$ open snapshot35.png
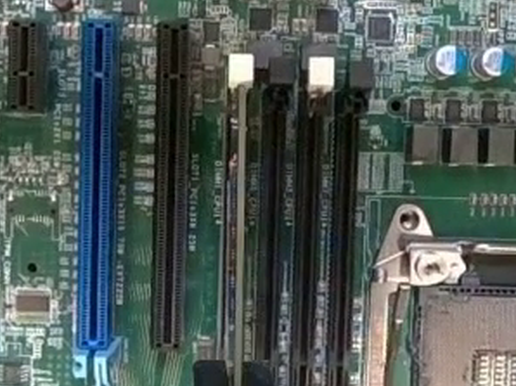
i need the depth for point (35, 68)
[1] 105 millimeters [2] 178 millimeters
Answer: 2
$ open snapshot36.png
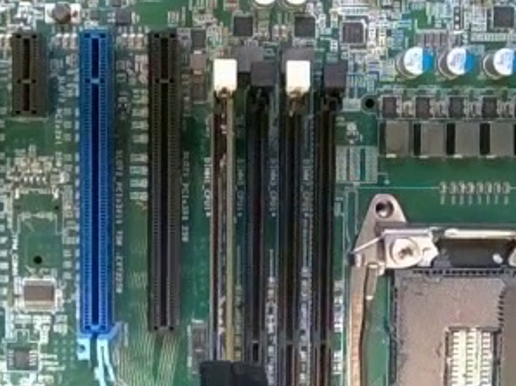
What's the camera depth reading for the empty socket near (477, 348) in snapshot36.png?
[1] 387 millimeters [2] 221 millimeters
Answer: 2
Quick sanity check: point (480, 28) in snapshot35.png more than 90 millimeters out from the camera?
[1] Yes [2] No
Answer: 1
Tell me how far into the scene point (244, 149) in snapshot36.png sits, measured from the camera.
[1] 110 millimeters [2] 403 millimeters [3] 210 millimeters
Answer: 3
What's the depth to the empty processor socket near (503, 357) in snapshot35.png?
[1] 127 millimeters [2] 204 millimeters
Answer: 2
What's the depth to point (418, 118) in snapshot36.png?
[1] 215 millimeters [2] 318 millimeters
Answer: 1
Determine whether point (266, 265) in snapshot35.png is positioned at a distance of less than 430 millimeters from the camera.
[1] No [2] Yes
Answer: 2
